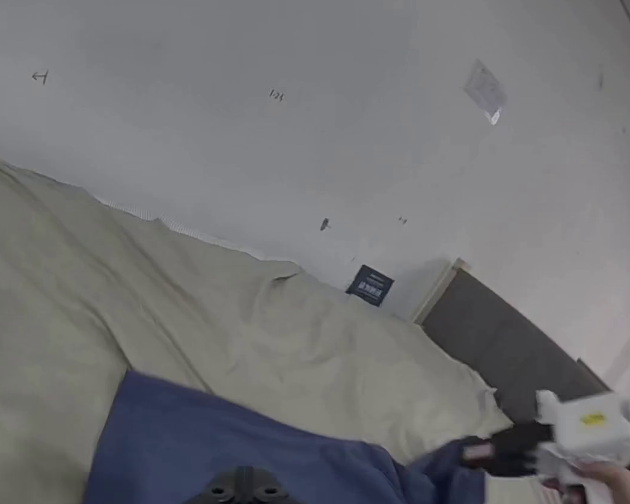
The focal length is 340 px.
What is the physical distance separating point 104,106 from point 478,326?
4.479 ft

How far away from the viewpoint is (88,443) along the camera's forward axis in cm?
20.6

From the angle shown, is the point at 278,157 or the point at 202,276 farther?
the point at 278,157

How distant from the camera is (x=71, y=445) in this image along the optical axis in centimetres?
19.3

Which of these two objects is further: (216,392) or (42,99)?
(42,99)

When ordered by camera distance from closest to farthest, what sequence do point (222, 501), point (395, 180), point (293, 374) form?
point (222, 501) < point (293, 374) < point (395, 180)

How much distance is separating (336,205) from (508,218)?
35.25 inches

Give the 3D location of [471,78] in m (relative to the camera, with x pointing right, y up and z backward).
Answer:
(0.611, 0.666, -1.147)

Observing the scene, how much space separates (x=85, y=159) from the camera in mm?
791

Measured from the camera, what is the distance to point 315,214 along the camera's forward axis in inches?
44.31

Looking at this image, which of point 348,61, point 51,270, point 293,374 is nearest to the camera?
point 51,270

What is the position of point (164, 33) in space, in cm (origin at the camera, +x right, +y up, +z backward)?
(-35.9, 61.5, -76.1)

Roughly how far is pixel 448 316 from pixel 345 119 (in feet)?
2.625

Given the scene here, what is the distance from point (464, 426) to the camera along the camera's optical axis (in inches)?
27.85

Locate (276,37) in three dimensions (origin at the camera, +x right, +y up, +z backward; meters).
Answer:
(-0.075, 0.620, -0.877)

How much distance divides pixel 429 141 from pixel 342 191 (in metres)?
0.386

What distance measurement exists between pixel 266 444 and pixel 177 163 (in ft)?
2.671

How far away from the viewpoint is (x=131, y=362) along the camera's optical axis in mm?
318

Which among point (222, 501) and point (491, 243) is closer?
point (222, 501)

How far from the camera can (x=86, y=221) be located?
56.8cm

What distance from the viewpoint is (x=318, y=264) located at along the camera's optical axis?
3.936ft

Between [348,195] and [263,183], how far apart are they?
0.292 meters

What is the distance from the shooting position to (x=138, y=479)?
7.98 inches
